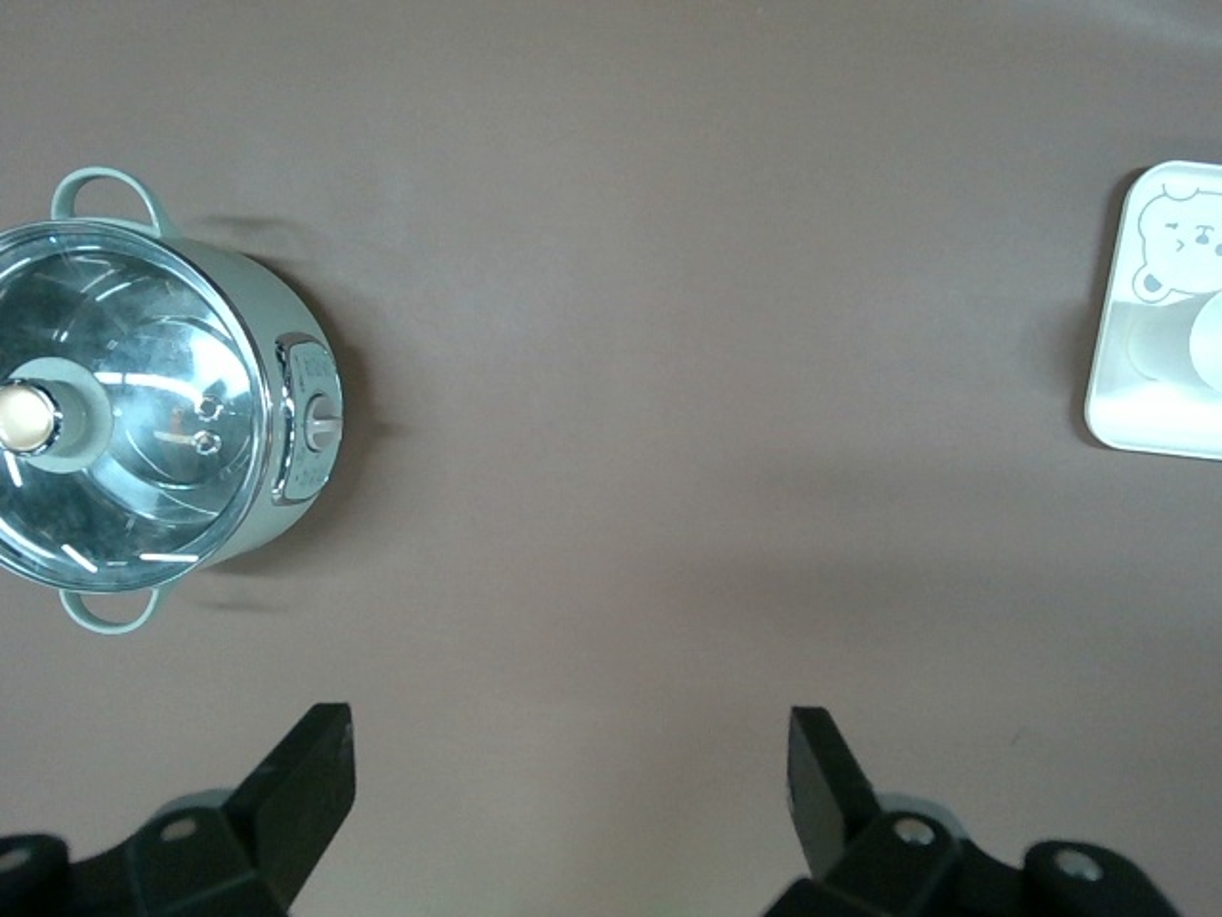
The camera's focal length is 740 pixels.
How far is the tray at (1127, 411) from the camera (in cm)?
56.9
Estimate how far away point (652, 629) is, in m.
0.622
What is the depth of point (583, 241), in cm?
58.3
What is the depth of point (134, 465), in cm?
51.1
